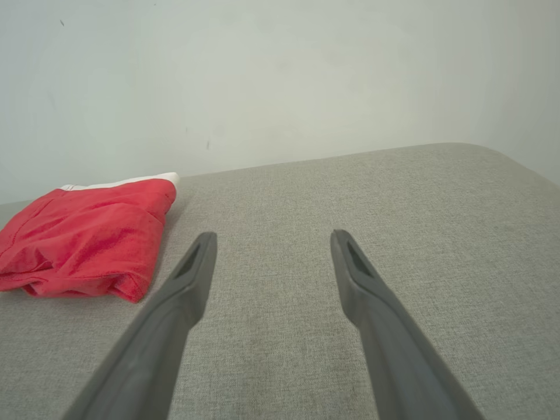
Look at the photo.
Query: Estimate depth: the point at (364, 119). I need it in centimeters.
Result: 56.7 centimeters
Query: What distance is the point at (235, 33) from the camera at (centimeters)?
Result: 49.8 centimeters
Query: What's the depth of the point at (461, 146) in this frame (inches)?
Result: 17.4 inches
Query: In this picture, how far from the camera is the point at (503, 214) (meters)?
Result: 0.267 meters
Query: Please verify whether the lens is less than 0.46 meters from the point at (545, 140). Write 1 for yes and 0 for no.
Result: 0
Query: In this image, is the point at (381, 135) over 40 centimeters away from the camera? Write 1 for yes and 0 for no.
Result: 1
